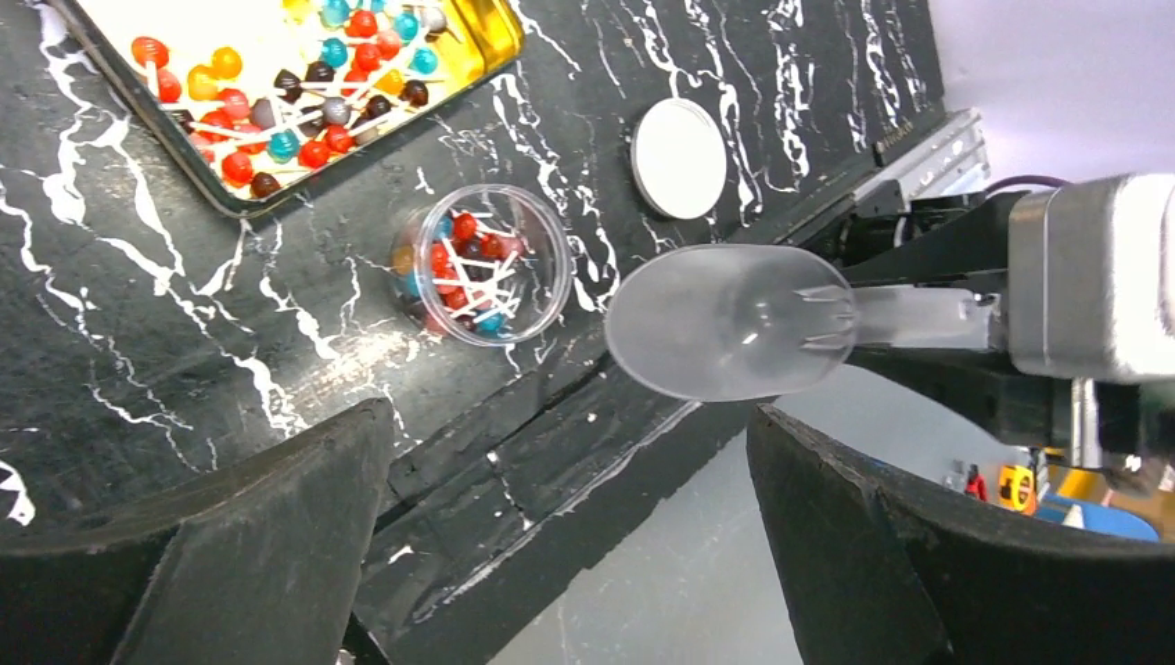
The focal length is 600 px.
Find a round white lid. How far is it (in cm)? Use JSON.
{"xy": [679, 157], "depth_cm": 43.8}
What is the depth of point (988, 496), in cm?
75.3
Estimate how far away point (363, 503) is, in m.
0.13
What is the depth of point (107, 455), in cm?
26.8
